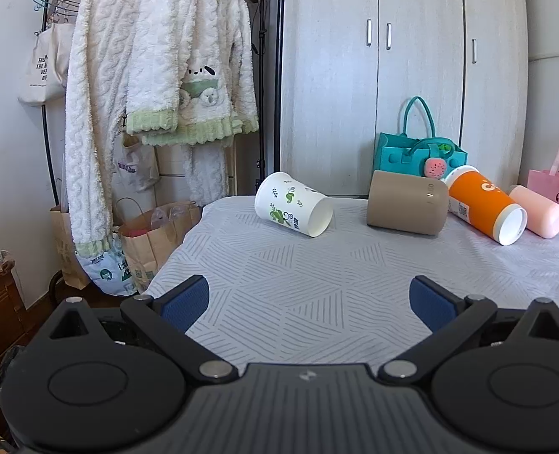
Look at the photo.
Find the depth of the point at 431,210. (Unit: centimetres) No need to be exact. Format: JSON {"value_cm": 35}
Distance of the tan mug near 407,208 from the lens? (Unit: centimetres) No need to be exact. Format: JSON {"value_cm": 36}
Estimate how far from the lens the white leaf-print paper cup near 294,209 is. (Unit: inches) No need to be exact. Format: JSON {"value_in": 14}
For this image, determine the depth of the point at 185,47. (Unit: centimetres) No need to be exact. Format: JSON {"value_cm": 60}
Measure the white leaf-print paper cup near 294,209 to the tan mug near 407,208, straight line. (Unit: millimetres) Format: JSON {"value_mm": 140}
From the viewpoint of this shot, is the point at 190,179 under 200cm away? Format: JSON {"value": true}
